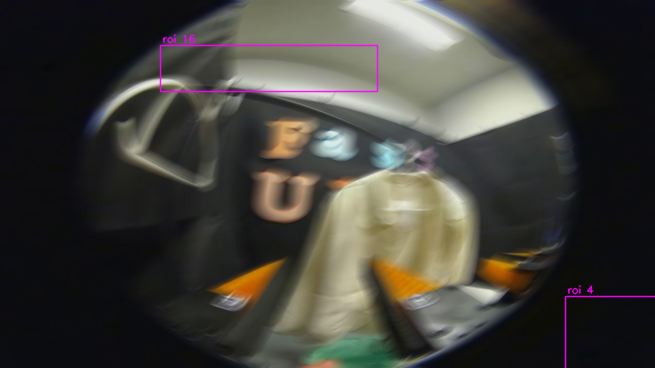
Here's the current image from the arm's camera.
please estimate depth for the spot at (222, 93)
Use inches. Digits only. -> 7.7
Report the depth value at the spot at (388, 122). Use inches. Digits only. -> 43.8
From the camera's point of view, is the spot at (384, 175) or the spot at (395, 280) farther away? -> spot at (384, 175)
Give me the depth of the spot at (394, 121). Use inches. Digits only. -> 44.4
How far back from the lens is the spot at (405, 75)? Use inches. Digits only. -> 55.1
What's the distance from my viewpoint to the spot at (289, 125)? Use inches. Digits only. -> 38.8
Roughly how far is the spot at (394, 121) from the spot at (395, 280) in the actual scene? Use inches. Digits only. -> 51.8
